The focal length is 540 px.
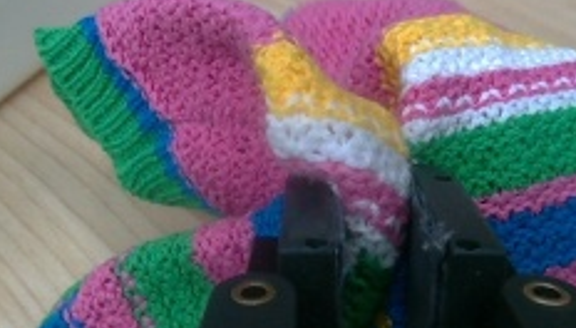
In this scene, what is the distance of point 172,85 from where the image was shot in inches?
5.25

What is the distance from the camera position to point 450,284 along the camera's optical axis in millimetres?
73

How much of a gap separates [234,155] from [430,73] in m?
0.048

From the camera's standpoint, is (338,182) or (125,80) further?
(125,80)

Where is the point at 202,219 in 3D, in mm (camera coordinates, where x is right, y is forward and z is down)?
(-28, 176, 18)

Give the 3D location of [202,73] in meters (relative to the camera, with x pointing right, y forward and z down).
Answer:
(-0.020, 0.131, -0.022)

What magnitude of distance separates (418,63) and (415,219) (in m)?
0.040

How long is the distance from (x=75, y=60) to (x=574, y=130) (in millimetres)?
117

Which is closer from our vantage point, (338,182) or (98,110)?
(338,182)

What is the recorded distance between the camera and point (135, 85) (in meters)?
0.135

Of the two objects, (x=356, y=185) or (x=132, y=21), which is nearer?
(x=356, y=185)

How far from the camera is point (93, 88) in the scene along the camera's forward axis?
139 millimetres

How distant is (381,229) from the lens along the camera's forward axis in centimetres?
9.3

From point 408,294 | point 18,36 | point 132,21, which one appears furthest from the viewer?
point 18,36

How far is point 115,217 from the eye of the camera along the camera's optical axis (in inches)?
7.12

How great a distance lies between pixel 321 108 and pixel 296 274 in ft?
0.111

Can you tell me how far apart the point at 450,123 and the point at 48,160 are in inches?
5.74

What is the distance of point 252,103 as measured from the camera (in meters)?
0.128

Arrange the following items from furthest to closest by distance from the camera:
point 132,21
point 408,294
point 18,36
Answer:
point 18,36, point 132,21, point 408,294

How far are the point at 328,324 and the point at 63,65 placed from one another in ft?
0.329

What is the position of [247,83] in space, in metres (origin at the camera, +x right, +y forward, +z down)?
(-0.009, 0.127, -0.019)

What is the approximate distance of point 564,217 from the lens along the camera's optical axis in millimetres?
111

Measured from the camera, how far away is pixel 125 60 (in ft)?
0.437
